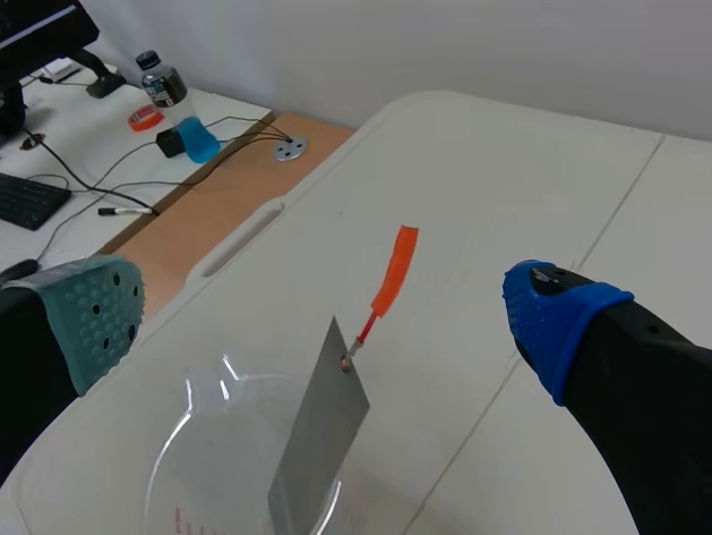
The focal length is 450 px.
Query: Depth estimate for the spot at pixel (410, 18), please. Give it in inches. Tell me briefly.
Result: Roughly 23.9 in.
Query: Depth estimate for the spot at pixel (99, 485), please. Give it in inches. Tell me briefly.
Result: Roughly 11.9 in.
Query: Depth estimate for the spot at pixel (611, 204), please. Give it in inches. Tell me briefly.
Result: Roughly 13.2 in.
